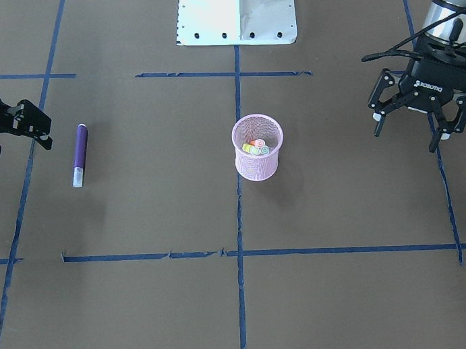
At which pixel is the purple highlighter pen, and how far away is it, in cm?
(81, 153), 88.8 cm
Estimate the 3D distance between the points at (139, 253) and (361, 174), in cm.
44.2
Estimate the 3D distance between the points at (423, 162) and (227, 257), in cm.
43.1
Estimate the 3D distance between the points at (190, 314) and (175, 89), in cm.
46.7
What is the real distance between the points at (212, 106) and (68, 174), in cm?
31.0
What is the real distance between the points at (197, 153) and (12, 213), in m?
0.353
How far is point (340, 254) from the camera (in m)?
0.844
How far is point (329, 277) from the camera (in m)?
0.820
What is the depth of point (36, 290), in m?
0.790
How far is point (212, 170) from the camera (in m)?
0.899
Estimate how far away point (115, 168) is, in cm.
88.8
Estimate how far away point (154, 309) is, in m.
0.787
